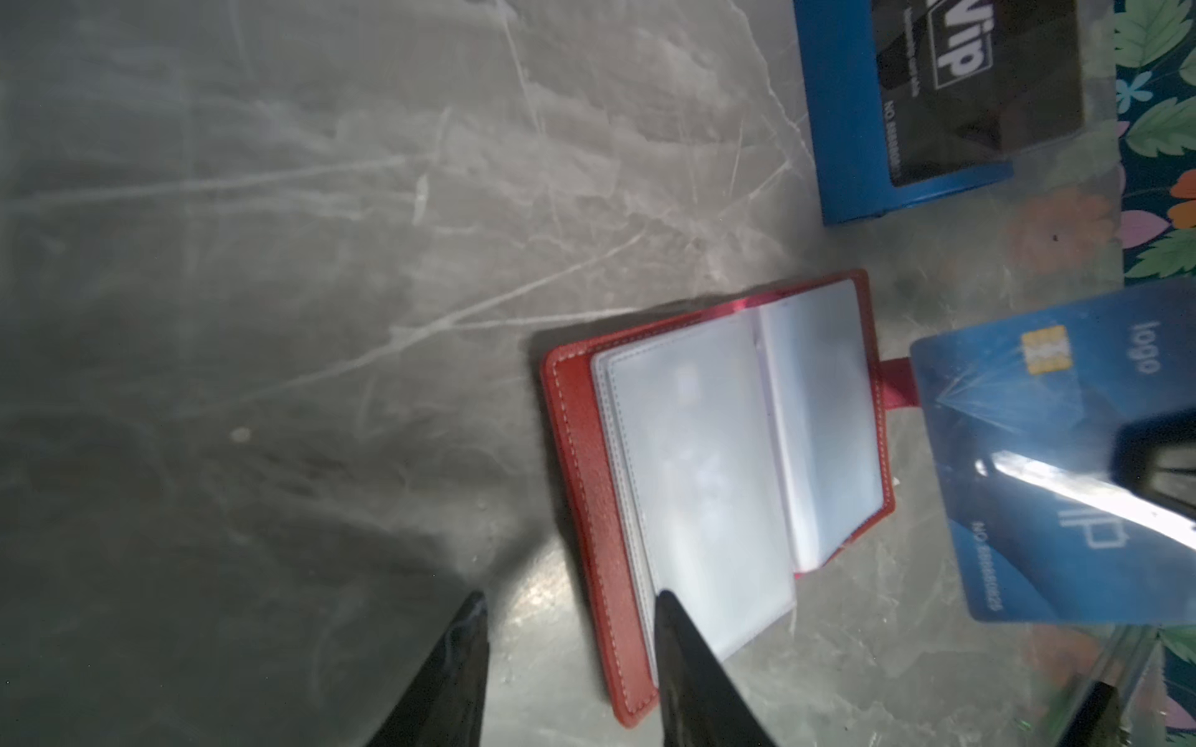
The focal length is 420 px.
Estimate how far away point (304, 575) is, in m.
0.087
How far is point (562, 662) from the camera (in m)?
0.116
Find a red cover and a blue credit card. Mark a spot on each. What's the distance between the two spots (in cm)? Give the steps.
Red cover: pixel (567, 375), depth ≈ 11.1 cm
Blue credit card: pixel (1036, 385), depth ≈ 12.9 cm
Gap in the image plane ≈ 14.5 cm
Depth gap = 12.9 - 11.1 = 1.8 cm
Distance = sqrt(gap in the image plane^2 + depth gap^2) = sqrt(14.5^2 + 1.8^2) = 14.6 cm
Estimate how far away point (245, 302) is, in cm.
8.3
